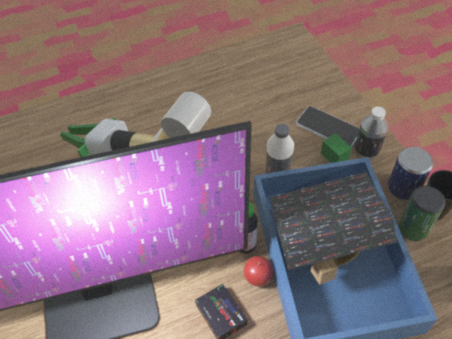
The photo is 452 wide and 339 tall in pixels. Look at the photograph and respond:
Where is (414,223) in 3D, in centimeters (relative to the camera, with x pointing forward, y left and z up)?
(112.4, -38.9, -11.1)

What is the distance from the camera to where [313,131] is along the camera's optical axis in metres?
1.351

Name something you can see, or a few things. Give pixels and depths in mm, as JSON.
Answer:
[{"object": "box", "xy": [221, 312], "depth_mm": 1062}, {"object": "monitor", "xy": [120, 228], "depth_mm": 902}]

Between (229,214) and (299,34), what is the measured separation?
2.628ft

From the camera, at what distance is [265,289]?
3.665ft

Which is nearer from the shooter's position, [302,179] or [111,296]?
[111,296]

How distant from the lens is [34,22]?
2.698 m

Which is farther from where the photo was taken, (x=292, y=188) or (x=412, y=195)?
(x=292, y=188)

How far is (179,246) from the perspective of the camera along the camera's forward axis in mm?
1003

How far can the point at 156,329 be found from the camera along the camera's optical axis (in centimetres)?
107.1

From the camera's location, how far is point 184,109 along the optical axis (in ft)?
2.951

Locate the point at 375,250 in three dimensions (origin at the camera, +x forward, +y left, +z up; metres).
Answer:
(1.162, -0.318, -0.172)

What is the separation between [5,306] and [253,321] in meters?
0.469

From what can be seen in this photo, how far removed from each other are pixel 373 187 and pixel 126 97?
2.302ft

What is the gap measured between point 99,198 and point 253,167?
54.5 cm

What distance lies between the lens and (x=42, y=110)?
4.649ft

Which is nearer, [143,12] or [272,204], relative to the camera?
[272,204]

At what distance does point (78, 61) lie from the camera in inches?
99.47
